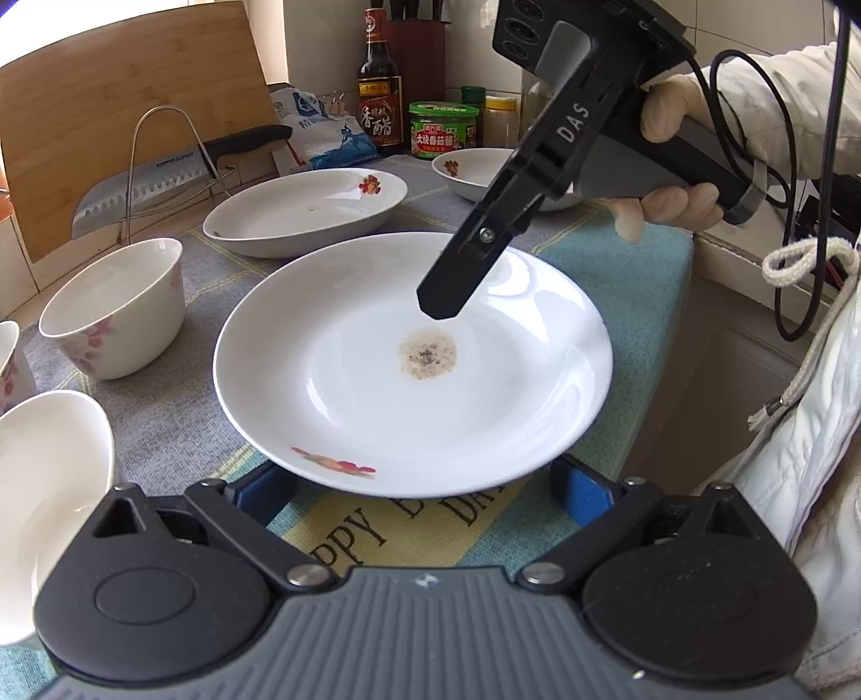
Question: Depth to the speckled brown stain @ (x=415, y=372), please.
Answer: It's about 188 mm away.

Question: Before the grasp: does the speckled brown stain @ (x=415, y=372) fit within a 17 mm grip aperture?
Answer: no

